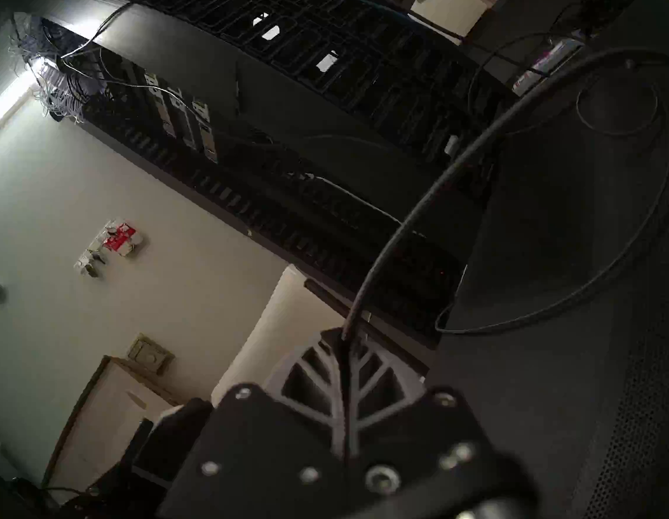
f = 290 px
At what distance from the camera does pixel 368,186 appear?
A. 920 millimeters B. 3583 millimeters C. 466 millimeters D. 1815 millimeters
C
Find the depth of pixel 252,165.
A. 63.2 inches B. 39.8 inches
B
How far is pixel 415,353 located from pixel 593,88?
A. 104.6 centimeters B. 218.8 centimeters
A
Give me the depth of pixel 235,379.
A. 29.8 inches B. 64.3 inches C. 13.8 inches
A
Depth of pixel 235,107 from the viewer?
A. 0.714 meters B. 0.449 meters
B
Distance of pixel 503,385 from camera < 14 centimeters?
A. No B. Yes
A
